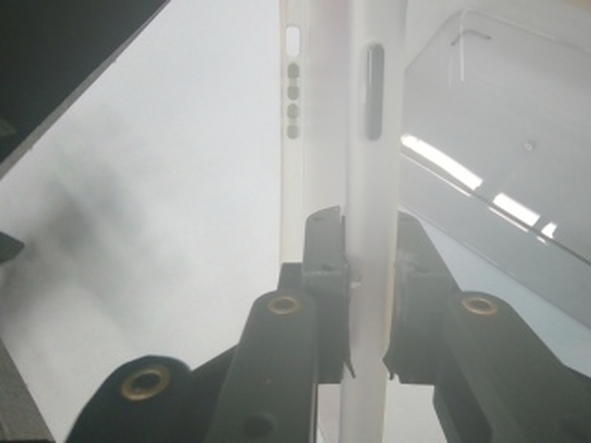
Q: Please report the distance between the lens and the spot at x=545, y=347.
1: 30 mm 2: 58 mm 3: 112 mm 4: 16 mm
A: 2: 58 mm
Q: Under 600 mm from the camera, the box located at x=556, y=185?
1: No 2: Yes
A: 2: Yes
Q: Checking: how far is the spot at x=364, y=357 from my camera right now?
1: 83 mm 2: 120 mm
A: 1: 83 mm
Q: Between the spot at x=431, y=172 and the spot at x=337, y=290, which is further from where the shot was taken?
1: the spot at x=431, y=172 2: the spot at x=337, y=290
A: 1: the spot at x=431, y=172
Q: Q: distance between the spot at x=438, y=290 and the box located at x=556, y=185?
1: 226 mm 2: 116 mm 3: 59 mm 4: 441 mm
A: 1: 226 mm
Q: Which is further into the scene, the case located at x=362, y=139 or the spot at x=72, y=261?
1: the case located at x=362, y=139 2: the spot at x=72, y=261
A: 2: the spot at x=72, y=261
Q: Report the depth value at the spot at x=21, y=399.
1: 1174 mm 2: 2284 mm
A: 1: 1174 mm
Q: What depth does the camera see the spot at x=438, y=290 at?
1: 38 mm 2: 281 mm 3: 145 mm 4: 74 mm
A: 4: 74 mm
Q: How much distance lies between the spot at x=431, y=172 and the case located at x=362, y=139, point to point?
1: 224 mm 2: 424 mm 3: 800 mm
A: 1: 224 mm
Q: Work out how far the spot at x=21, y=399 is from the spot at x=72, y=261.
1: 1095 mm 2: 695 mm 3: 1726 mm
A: 1: 1095 mm
